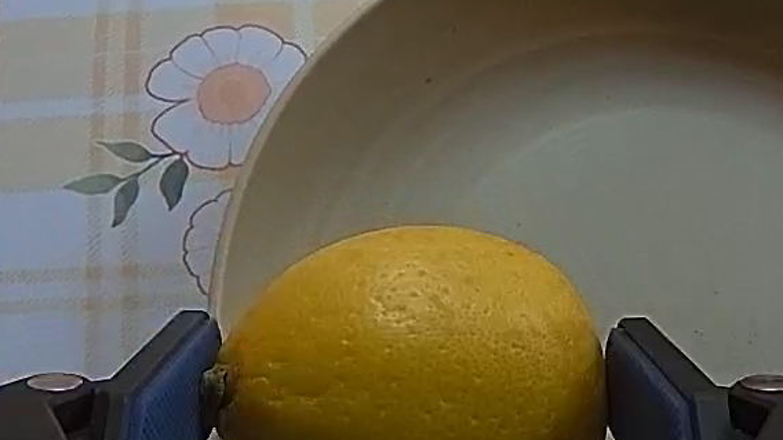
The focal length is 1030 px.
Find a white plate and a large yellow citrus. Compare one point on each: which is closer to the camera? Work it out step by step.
White plate: at (753, 151), depth ≈ 23.8 cm
Large yellow citrus: at (415, 381), depth ≈ 12.9 cm
Comparison: 12.9 < 23.8
Answer: large yellow citrus
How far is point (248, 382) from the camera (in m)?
0.136
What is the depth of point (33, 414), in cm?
9.5
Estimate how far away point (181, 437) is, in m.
0.122
